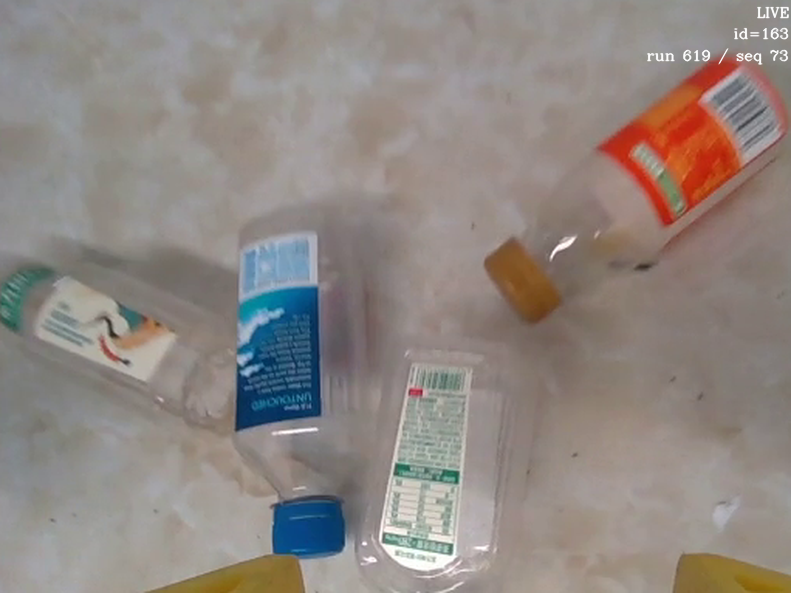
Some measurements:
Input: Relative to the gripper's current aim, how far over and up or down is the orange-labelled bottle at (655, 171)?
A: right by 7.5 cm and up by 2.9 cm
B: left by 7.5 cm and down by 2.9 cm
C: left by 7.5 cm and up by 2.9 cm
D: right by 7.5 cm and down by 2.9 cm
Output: A: right by 7.5 cm and up by 2.9 cm
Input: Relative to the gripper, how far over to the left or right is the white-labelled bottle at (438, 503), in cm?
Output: Left by 1.7 cm
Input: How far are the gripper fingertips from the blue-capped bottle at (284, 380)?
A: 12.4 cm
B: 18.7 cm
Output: B: 18.7 cm
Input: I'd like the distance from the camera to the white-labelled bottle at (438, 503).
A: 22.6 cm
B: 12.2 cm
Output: A: 22.6 cm
